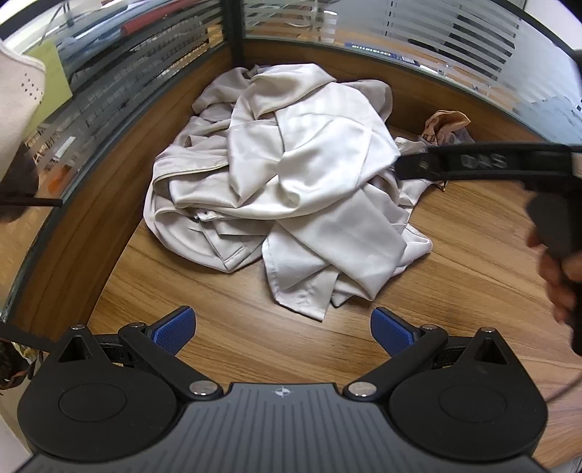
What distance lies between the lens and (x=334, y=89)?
0.397 meters

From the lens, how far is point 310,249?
0.347 metres

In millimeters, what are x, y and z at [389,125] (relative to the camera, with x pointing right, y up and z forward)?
(217, 246, 500)

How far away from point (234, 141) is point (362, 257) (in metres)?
0.254

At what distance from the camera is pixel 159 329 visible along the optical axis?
9.4cm

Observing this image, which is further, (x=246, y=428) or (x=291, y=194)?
(x=291, y=194)

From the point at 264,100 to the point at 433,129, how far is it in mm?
330

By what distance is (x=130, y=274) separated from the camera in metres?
0.360

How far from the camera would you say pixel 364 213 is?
0.345 metres

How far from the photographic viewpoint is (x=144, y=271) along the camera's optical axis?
14.24 inches

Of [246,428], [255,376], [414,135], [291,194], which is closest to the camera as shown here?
[246,428]

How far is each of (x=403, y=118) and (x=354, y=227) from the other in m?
0.301

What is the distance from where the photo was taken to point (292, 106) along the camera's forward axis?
0.407m

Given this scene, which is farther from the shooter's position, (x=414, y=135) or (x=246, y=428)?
(x=414, y=135)

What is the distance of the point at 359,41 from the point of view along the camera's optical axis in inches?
15.16

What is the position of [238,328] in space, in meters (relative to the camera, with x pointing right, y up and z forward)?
(-0.060, -0.108, 0.330)

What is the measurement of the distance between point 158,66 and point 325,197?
13.19 inches

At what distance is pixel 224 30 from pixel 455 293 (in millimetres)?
656

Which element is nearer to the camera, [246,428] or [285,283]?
[246,428]

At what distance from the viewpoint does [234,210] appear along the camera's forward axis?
35.5cm

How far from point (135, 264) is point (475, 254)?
0.547m

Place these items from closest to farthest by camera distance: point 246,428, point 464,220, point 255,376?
point 246,428 < point 255,376 < point 464,220

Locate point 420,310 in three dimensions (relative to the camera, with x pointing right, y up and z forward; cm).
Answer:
(18.8, -9.4, 33.8)
